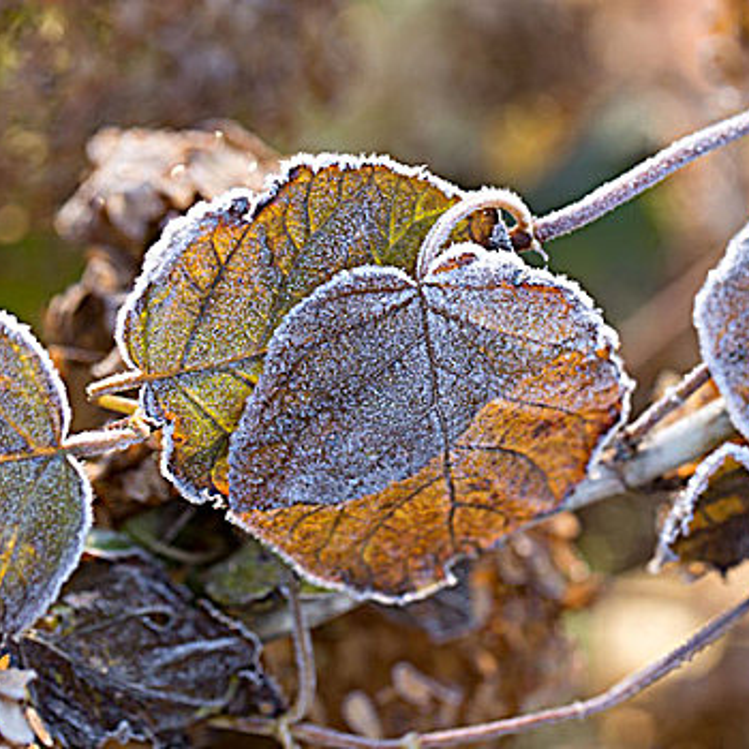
Taking 20 centimeters as the threshold, is the frosted leaf at x=420, y=420 beyond it from the camera? Write 1 for yes and 0 for no. 1
Which has the larger distance to the camera, the spot at x=105, y=497 or the spot at x=542, y=555? the spot at x=542, y=555
The spot at x=737, y=488 from the thin twig at x=655, y=456, distance? 2.2 centimeters
Which one is more in the foreground, the thin twig at x=655, y=456 or the spot at x=131, y=103? the thin twig at x=655, y=456
